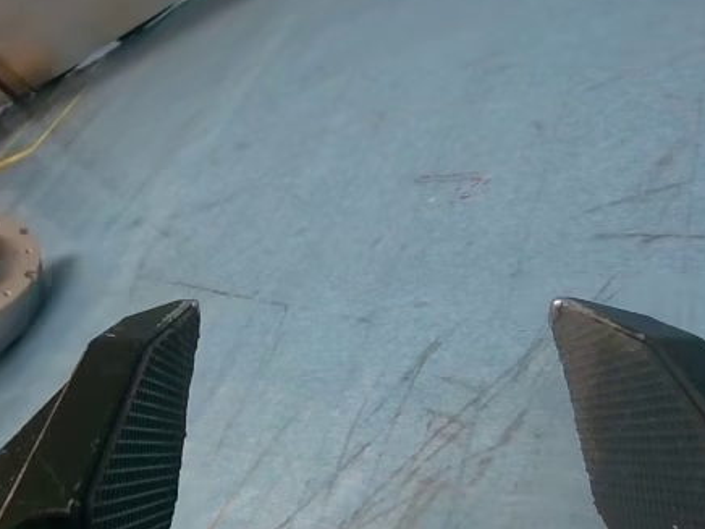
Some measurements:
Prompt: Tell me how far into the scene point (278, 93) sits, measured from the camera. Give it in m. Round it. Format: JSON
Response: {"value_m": 0.34}

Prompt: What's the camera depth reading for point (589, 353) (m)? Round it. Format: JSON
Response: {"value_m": 0.10}

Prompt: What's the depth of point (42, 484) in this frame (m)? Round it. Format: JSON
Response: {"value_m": 0.06}

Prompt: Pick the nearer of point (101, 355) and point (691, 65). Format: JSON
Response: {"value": "point (101, 355)"}

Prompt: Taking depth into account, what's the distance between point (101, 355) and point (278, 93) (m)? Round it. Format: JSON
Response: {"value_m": 0.28}

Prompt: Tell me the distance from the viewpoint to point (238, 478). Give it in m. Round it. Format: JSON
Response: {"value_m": 0.17}

